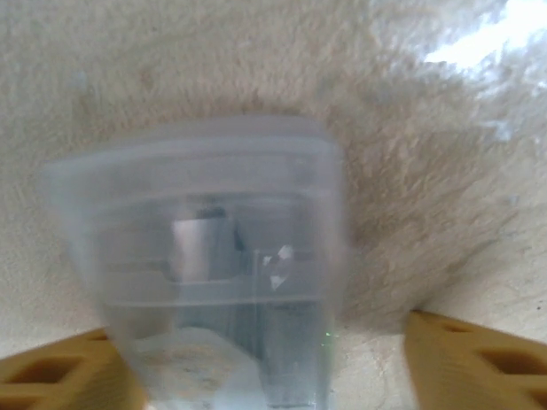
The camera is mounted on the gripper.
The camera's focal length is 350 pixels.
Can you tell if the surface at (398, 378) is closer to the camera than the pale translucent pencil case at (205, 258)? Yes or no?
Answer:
no
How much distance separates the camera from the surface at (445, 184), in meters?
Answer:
0.06 m
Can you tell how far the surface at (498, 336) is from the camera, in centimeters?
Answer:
7 cm
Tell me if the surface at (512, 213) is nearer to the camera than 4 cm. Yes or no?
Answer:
no
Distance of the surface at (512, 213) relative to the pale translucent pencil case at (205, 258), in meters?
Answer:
0.06 m
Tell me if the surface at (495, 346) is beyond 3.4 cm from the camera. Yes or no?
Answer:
yes
